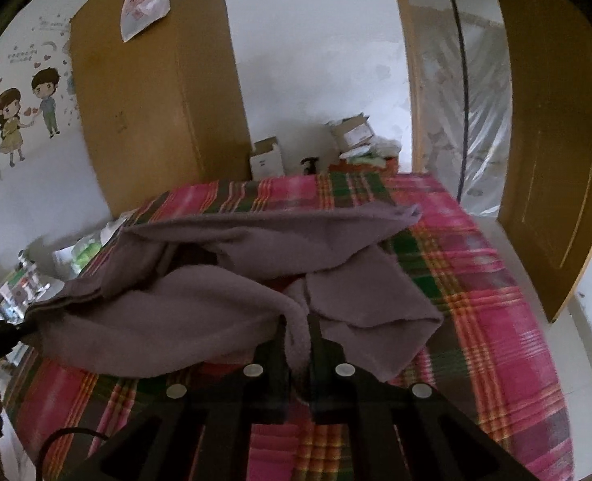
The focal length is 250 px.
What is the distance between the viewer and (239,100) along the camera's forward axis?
4.137 ft

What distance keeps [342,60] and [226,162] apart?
2.707 ft

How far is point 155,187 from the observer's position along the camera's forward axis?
107.1cm

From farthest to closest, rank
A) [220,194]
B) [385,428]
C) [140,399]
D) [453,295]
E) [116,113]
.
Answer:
[116,113]
[220,194]
[453,295]
[140,399]
[385,428]

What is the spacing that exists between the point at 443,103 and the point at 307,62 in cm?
89.8

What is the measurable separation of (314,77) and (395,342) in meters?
1.363

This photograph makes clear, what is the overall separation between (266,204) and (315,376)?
431mm

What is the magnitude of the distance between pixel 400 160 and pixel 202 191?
3.723ft

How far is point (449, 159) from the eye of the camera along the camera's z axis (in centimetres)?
142.3

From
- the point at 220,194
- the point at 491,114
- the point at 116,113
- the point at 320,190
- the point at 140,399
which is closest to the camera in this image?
the point at 140,399

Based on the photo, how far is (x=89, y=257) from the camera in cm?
64.8

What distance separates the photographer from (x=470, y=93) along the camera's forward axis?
1.112m

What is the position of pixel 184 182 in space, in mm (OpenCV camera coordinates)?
(-505, -268, 1028)

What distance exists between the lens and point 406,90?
1053 mm

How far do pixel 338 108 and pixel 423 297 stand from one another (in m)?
1.268

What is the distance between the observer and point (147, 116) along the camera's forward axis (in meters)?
0.862

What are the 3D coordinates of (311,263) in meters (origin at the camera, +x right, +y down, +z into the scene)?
(0.016, 0.024, 0.260)

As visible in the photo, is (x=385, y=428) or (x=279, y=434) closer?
(x=385, y=428)

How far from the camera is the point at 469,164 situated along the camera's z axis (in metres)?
1.387

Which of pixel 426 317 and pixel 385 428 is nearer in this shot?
pixel 385 428

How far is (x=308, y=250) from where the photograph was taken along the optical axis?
0.859 ft

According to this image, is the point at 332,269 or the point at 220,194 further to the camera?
the point at 220,194

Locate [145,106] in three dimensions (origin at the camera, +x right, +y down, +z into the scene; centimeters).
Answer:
(-66.6, -60.7, 83.4)
